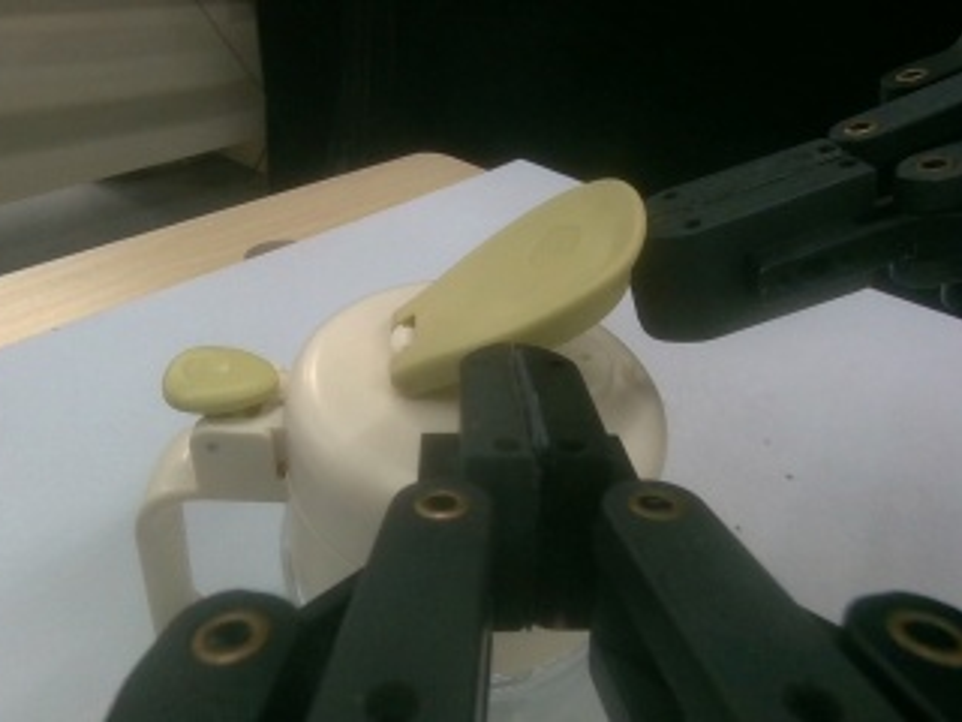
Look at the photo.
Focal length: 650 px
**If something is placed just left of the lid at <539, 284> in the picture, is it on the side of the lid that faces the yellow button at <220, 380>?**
yes

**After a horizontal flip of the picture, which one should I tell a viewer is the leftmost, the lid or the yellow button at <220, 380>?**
the lid

